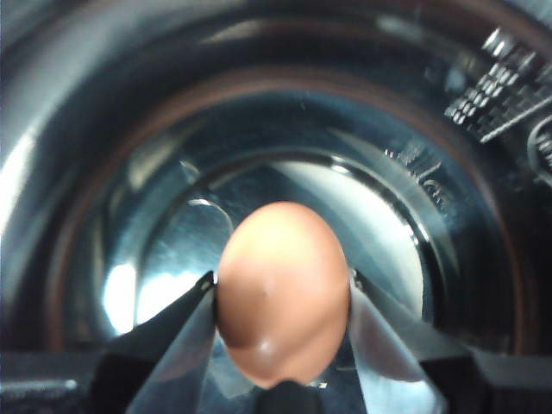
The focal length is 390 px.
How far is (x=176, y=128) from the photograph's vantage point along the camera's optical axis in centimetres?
16.4

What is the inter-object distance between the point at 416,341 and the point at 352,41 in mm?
100

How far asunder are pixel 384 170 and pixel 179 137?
0.300 feet

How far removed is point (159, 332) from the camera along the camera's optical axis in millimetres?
76

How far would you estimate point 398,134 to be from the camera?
0.158 metres

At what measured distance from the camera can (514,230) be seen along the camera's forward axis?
13.8cm

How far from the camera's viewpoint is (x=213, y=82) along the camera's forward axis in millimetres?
152

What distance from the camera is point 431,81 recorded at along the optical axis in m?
0.133

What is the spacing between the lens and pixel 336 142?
6.89 inches

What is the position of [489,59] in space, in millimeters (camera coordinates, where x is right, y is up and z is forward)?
(62, 44, 117)

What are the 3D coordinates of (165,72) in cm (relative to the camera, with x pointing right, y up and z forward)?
(-4.3, 4.8, 14.1)

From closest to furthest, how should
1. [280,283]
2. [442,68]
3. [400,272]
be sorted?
[280,283]
[442,68]
[400,272]

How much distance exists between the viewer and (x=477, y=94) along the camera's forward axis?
0.127 m

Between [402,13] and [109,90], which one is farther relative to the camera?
[109,90]

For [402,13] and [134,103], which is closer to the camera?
[402,13]

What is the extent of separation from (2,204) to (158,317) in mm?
86

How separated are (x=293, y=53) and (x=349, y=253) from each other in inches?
3.67

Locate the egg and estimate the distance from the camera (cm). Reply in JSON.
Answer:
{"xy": [283, 293], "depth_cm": 10.2}
